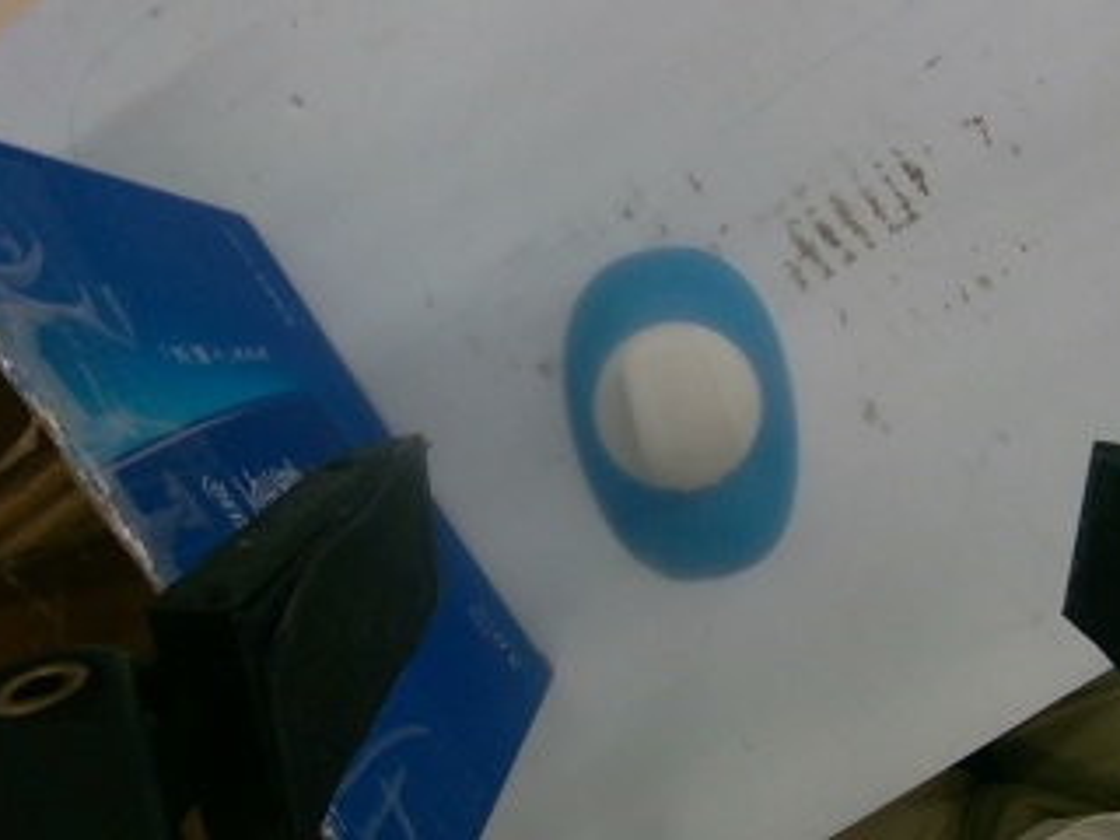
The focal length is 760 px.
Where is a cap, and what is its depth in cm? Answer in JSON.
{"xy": [677, 407], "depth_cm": 14.2}
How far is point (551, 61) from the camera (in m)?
0.323
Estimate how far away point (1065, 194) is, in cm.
32.8
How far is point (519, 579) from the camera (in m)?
0.346
